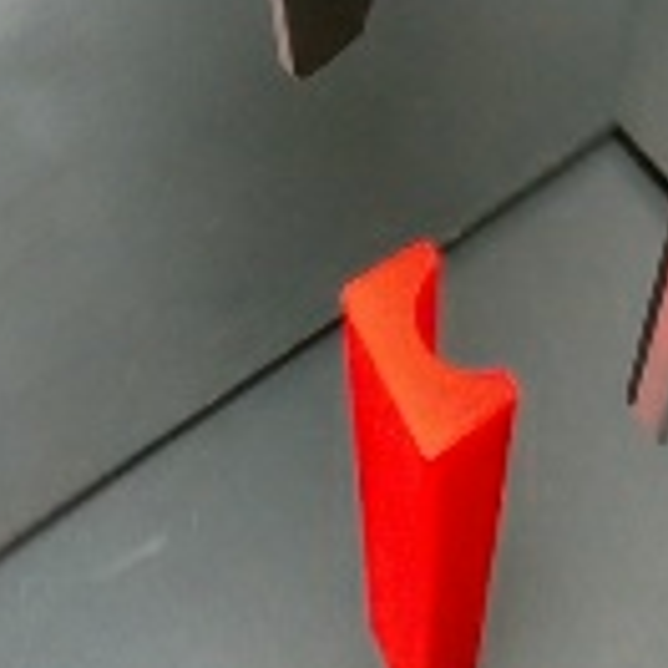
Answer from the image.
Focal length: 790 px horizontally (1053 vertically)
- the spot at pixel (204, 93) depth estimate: 32.6 cm
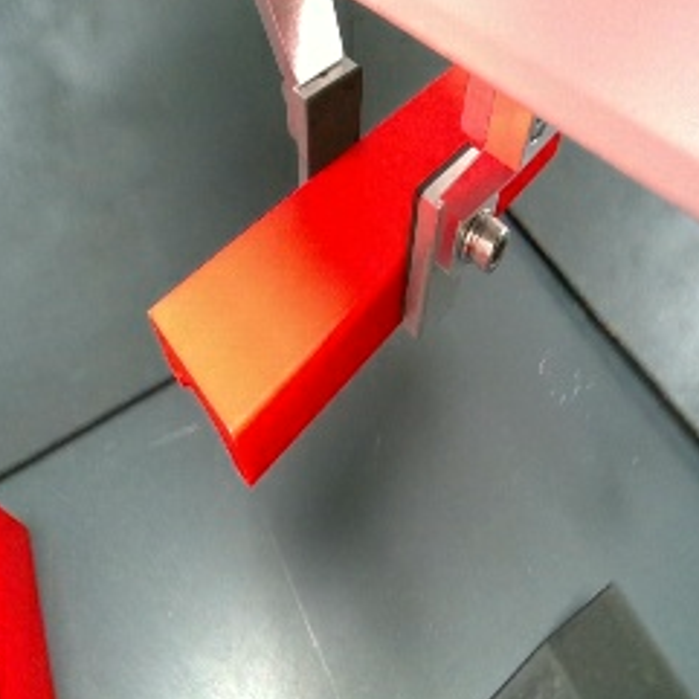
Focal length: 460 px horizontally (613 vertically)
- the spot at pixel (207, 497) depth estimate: 26.1 cm
